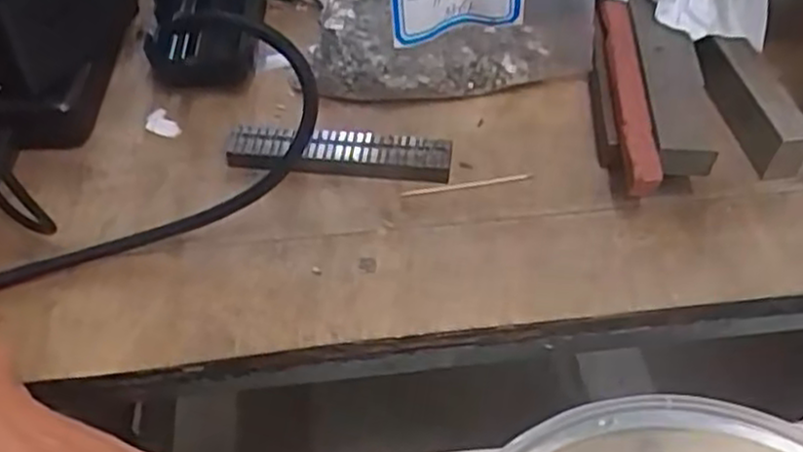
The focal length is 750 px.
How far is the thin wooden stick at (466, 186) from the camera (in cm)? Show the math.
Opposite edges: (399, 195), (532, 176)
Real size ~ 5.9 cm
Size in the image = sqrt((532 - 399)**2 + (195 - 176)**2) = 134 px
Depth = focal length * real size / size in the image = 750 * 5.9 / 134 = 33.0 cm
